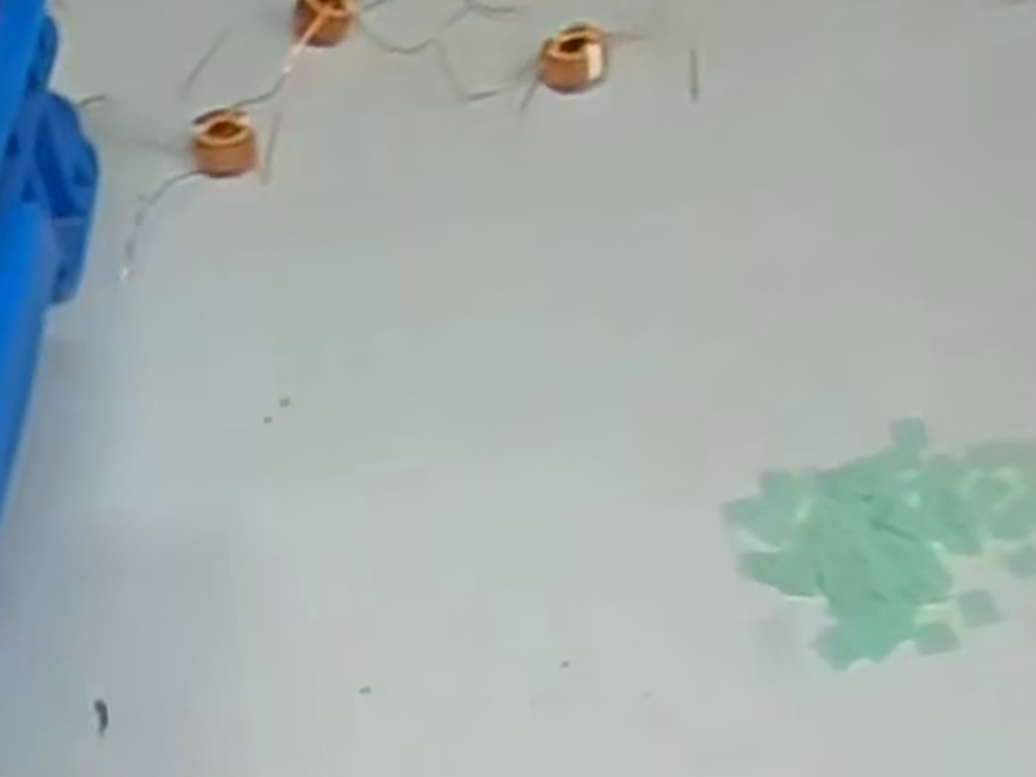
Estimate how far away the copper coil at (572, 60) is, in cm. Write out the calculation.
Opposite edges: (537, 61), (608, 60)
Actual size ≈ 2.8 cm
Apparent size = sqrt((608 - 537)^2 + (61 - 60)^2) = 71 px
Focal length ≈ 1320 px
Depth = focal length * actual size / apparent size = 1320 * 2.8 / 71 = 52.1 cm
